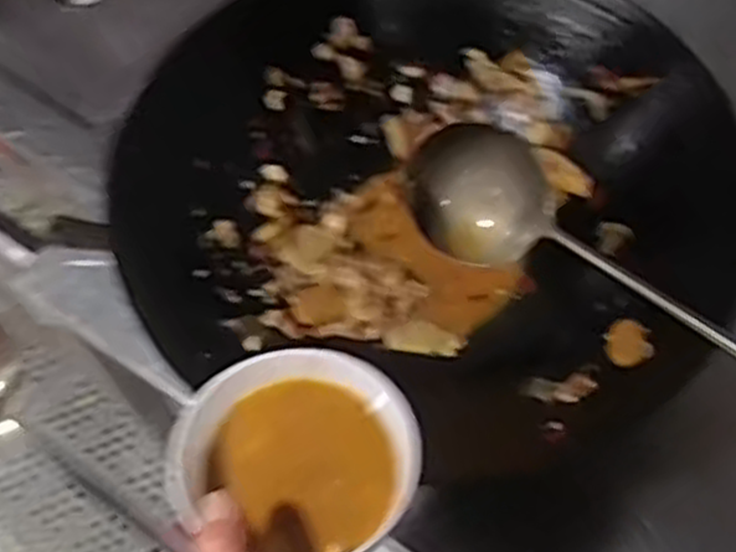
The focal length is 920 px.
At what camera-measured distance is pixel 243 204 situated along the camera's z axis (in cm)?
70.7

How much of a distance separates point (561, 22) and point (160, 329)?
39.5 cm

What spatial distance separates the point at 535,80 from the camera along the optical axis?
74.4cm

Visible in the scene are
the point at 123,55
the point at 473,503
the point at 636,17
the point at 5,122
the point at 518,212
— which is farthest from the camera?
the point at 123,55

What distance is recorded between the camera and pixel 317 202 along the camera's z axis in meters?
0.734

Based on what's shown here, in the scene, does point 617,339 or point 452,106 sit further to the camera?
point 452,106

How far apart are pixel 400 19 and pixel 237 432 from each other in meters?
0.416

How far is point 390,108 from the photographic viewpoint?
29.97 inches

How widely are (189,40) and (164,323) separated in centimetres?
23.0

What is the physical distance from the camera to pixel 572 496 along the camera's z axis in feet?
2.034

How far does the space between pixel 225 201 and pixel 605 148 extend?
0.292 m

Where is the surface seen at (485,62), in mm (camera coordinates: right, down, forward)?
(97, -174, 754)

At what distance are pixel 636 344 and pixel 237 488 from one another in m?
0.295

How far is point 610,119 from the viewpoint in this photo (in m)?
0.701

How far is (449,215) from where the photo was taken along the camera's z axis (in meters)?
0.584

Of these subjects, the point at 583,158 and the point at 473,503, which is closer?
the point at 473,503

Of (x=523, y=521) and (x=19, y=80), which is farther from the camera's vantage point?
(x=19, y=80)

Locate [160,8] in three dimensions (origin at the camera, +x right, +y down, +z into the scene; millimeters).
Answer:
(-266, -347, 1232)

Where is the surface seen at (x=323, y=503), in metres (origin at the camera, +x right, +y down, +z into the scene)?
(-0.023, 0.118, 0.477)

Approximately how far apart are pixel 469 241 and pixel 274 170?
0.206m

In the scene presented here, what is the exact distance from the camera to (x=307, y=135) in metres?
0.740

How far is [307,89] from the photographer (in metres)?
0.740

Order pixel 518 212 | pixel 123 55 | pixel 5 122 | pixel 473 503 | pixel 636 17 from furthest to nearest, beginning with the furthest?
pixel 123 55 → pixel 5 122 → pixel 636 17 → pixel 473 503 → pixel 518 212
